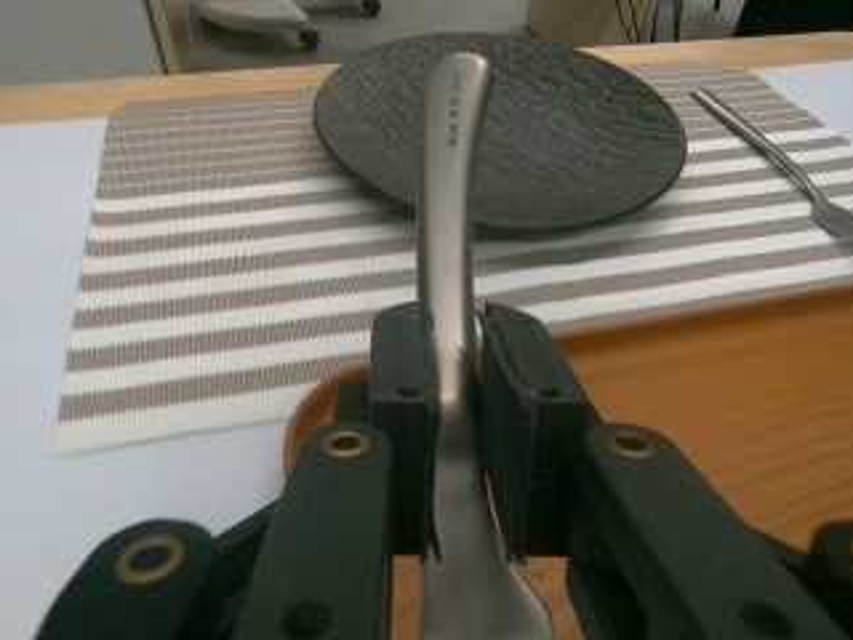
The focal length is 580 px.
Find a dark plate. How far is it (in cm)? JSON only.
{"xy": [582, 148], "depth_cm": 32.8}
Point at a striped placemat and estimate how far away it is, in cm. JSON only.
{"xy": [249, 260], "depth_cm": 27.2}
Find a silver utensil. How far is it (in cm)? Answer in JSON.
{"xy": [846, 225], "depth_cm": 30.6}
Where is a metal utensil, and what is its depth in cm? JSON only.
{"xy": [481, 601], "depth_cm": 7.7}
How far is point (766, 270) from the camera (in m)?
0.280
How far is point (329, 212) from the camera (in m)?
0.299
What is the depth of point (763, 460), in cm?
20.8
